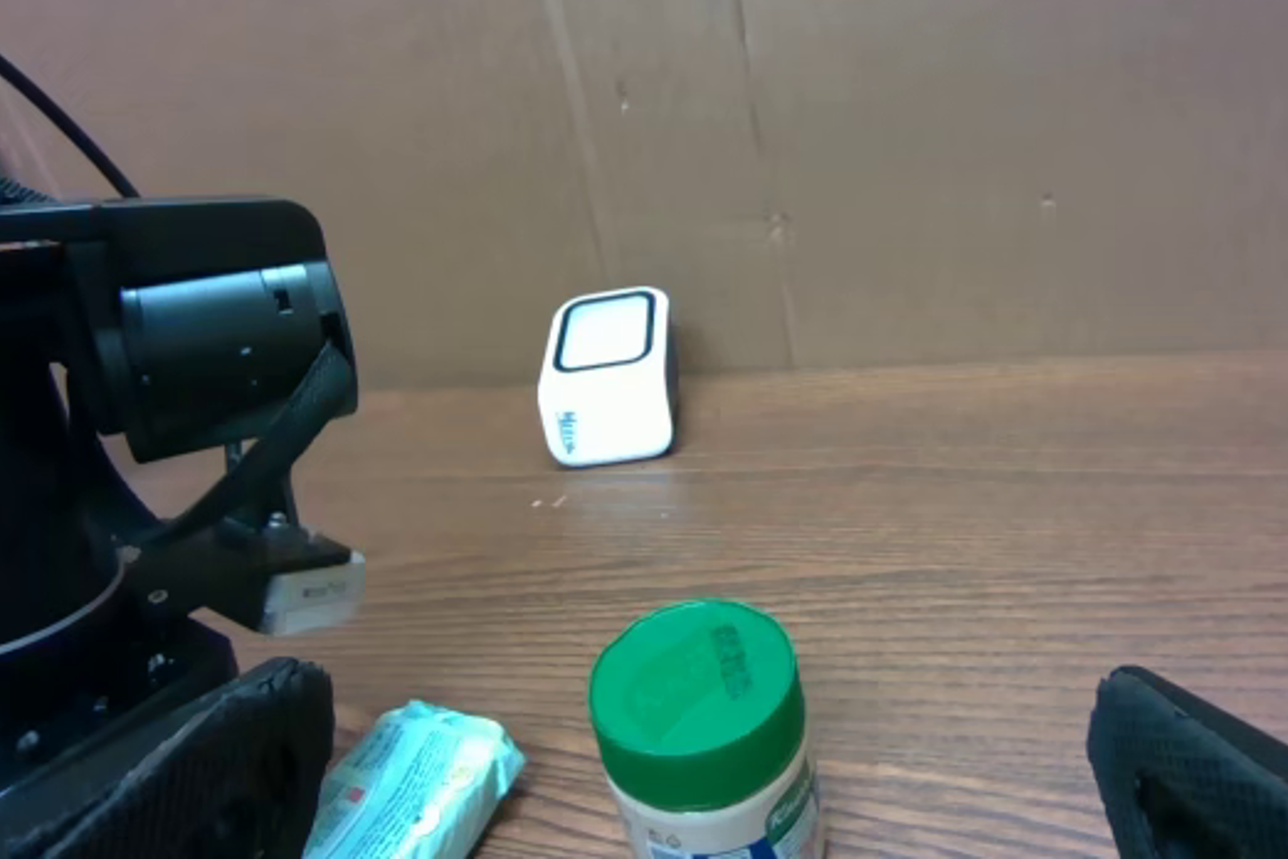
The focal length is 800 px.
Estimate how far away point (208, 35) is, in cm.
68.6
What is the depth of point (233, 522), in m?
0.258
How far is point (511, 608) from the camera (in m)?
0.428
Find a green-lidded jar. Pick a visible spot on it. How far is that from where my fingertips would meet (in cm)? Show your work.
Where the fingertips would meet: pixel (712, 705), depth ~ 9.5 cm
Green-lidded jar: pixel (697, 684), depth ~ 24.1 cm
Ahead = object depth - fingertip depth = 24.1 - 9.5 = 14.6 cm
Right of the fingertips ~ -0.5 cm
Down from the fingertips ~ 4.8 cm
Total distance = sqrt(ahead**2 + right**2 + down**2) = sqrt(14.6**2 + (-0.5)**2 + 4.8**2) = 15.4 cm
